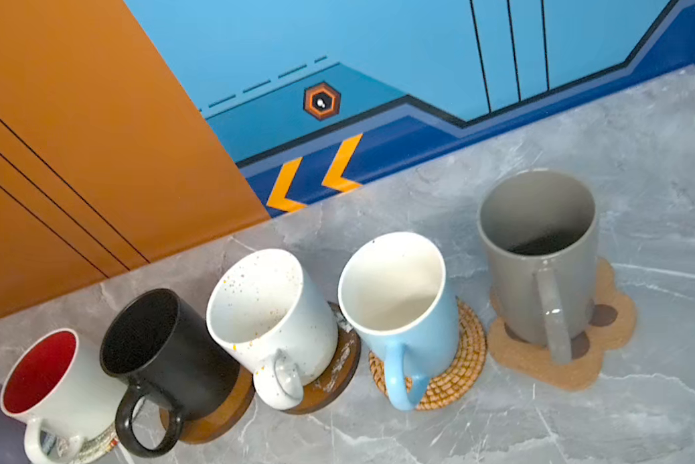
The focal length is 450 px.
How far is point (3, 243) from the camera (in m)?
0.622
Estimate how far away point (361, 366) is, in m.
0.428
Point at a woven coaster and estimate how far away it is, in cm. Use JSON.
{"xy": [450, 386], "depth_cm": 37.9}
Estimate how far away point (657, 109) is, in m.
0.496
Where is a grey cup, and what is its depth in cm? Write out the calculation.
Position in the image: (539, 218)
Edges: (537, 169), (537, 344)
Size in the image = 344 - 169 = 175 px
Actual size ≈ 13.0 cm
Depth = focal length * actual size / size in the image = 450 * 13.0 / 175 = 33.4 cm
